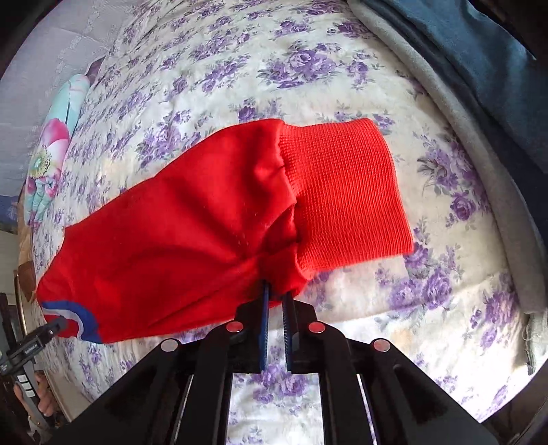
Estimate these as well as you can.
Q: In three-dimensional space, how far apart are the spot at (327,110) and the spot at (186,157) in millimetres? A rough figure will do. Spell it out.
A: One hundred four millimetres
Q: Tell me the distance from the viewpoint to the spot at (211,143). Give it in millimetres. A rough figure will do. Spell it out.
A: One hundred seventeen millimetres
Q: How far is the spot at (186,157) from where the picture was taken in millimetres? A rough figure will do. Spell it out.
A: One hundred twenty millimetres
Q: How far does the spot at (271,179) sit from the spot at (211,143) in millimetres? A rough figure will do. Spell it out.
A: Forty-six millimetres
